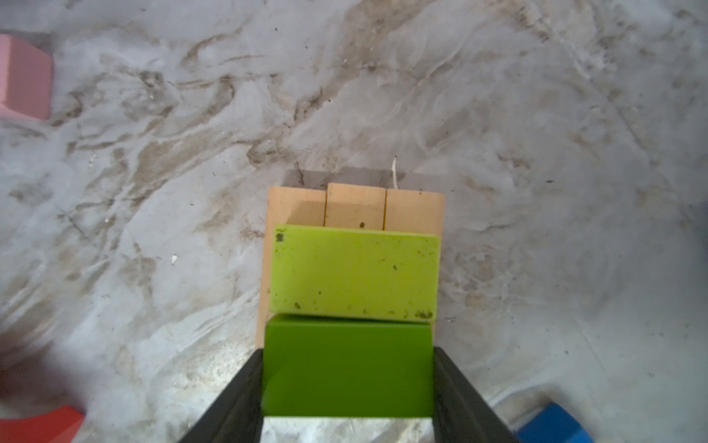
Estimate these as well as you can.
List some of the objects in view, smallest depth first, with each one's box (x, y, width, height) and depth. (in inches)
lime green block: [261, 314, 172, 104]; 3.4 in
lime green block: [270, 225, 170, 97]; 3.5 in
light wooden block: [324, 183, 62, 47]; 4.1 in
light wooden block: [384, 189, 61, 50]; 4.1 in
light wooden block: [256, 186, 71, 162]; 4.1 in

